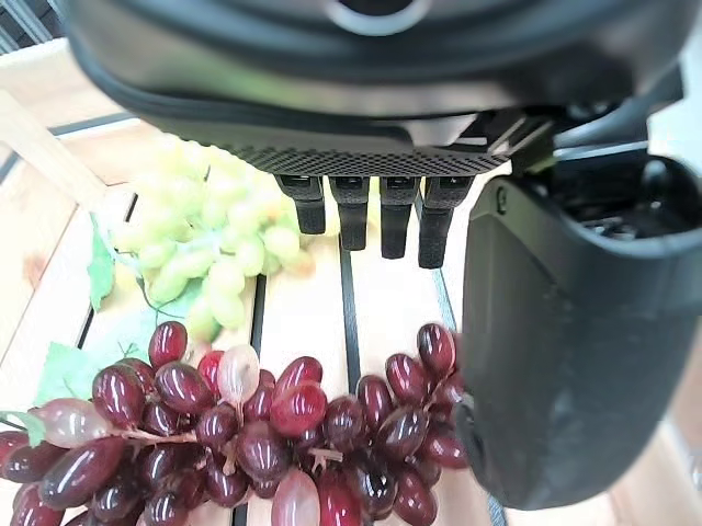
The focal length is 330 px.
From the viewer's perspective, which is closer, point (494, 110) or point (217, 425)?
point (494, 110)

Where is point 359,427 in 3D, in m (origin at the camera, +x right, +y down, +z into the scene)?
(-0.005, 0.068, 0.148)

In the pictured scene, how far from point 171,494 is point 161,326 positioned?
0.081 metres

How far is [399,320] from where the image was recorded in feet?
0.704

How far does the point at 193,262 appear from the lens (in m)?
0.217

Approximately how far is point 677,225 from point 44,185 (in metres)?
0.411

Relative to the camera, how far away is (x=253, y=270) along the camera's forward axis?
215 millimetres

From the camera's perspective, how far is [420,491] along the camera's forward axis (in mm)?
144

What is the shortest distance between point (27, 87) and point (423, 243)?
1.068ft

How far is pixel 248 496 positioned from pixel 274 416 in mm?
63

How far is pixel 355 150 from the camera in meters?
0.067

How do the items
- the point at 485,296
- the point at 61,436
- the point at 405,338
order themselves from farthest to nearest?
the point at 405,338
the point at 61,436
the point at 485,296

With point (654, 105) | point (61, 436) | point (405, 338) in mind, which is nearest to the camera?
point (654, 105)

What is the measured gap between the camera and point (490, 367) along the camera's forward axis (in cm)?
7.0

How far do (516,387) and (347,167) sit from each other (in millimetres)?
59

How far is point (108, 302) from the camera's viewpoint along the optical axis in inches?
9.52

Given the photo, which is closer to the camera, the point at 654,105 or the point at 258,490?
the point at 654,105

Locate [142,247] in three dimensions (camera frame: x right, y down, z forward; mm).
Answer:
(-149, -18, 219)

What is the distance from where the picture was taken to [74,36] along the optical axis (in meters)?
0.046

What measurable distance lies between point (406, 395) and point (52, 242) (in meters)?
0.330

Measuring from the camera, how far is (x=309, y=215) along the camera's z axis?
14.2cm

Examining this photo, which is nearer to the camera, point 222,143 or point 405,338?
point 222,143

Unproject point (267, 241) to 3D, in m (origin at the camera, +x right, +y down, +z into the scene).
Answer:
(-0.065, -0.021, 0.213)
